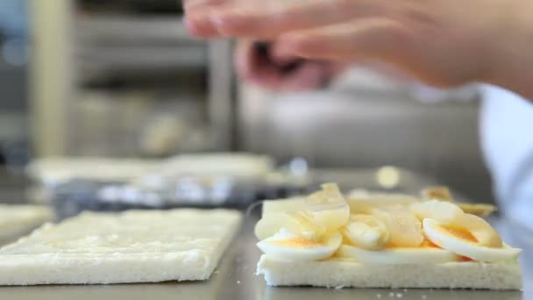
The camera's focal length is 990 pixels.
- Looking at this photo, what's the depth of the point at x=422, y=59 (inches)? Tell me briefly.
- Estimated at 21.6 inches.
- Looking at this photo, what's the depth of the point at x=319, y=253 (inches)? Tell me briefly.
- Estimated at 16.7 inches.
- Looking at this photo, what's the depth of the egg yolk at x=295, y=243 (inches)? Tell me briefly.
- Estimated at 16.9 inches.
